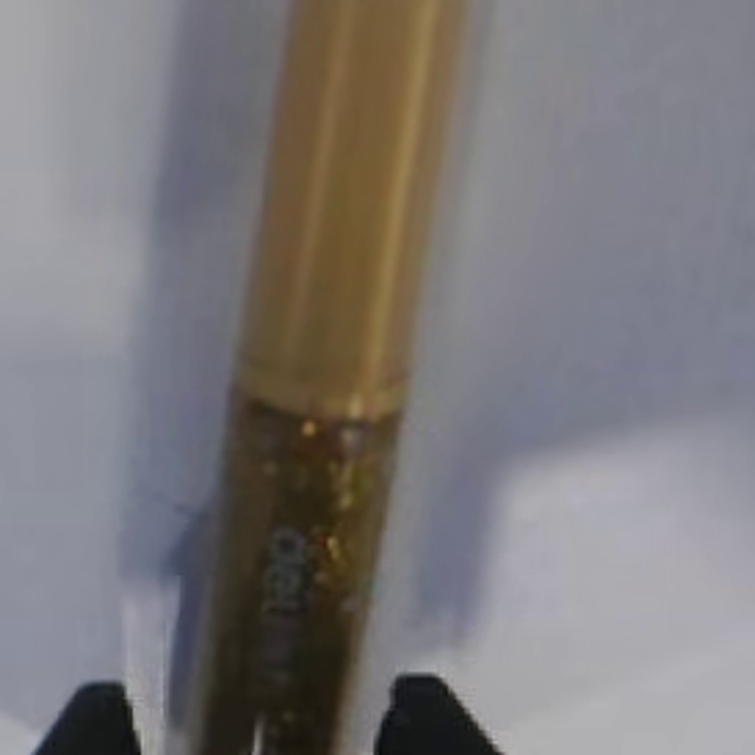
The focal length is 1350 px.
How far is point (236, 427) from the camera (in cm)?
11.3
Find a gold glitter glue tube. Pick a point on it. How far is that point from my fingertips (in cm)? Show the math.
Where the fingertips would meet: pixel (247, 720), depth ≈ 12.1 cm
Gold glitter glue tube: pixel (360, 114), depth ≈ 10.0 cm
Forward = object depth - fingertip depth = 10.0 - 12.1 = -2.1 cm
Right of the fingertips ≈ 0.9 cm
Down from the fingertips ≈ -4.9 cm
Distance = √(forward² + right² + down²) = √((-2.1)² + 0.9² + (-4.9)²) = 5.4 cm
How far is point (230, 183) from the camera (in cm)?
11.0
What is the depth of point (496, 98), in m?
0.106
